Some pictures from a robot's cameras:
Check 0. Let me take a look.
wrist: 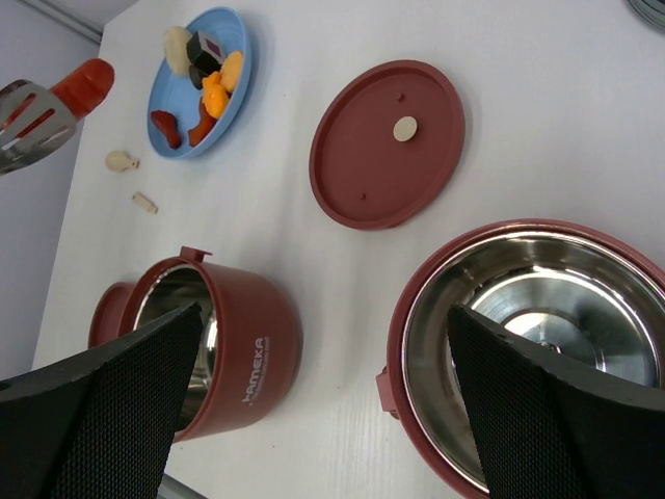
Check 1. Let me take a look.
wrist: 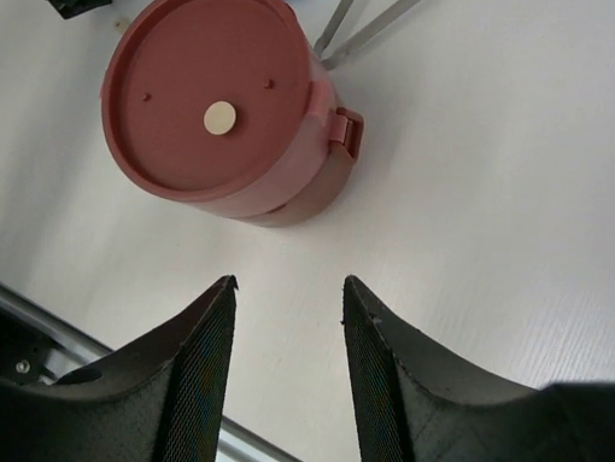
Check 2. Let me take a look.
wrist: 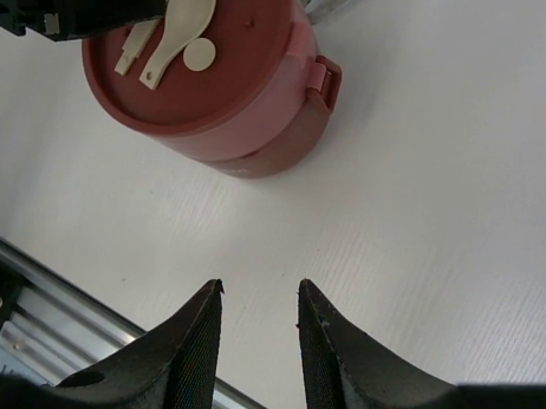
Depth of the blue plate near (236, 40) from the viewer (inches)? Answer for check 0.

19.3in

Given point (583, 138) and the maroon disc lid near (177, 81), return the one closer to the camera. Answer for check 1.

The maroon disc lid near (177, 81)

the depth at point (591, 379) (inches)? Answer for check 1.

13.9in

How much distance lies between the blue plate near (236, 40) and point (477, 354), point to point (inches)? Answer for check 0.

19.5in

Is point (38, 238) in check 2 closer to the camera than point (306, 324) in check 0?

No

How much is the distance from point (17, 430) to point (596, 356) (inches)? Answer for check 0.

10.1in

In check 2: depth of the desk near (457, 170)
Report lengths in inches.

15.2in

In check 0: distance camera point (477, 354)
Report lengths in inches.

4.7in

